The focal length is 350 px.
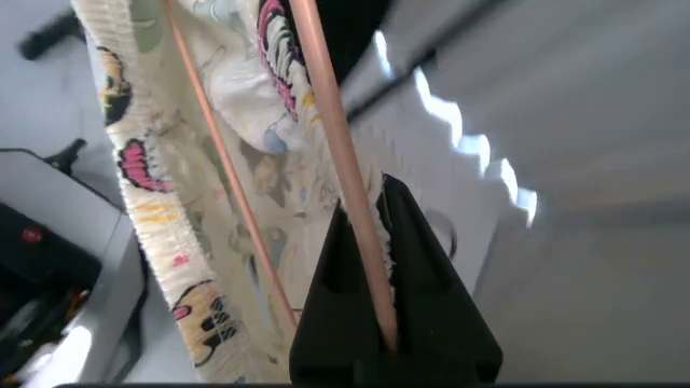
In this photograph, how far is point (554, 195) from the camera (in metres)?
1.569

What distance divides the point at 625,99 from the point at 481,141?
1.863 feet

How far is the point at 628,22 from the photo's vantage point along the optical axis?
36.35 inches

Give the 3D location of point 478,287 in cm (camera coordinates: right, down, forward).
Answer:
(55.3, 39.2, 142.9)

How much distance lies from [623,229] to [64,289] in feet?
5.286

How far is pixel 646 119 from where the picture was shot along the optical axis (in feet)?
3.589

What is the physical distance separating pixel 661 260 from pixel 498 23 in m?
0.888

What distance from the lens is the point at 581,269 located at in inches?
46.33

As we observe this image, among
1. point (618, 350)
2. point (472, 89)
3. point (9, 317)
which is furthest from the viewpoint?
point (472, 89)

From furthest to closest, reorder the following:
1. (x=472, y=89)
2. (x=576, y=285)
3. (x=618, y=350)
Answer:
(x=472, y=89) → (x=576, y=285) → (x=618, y=350)

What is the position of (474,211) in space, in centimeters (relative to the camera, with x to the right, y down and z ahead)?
(57.0, 8.6, 151.4)

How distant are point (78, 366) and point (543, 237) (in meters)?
1.488

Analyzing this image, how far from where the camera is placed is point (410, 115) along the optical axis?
1.445 metres

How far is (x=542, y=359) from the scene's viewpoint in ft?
3.561

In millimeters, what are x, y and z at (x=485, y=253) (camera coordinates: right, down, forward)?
(613, 267, 1503)

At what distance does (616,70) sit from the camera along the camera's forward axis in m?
1.036

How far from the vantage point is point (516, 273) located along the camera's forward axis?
1347mm

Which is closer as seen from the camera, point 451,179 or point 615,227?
point 615,227

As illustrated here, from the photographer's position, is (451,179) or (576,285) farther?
(451,179)

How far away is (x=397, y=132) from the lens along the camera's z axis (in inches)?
55.46

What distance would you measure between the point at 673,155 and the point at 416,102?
885 mm

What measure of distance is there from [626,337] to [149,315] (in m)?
1.245

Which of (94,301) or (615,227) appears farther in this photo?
(615,227)
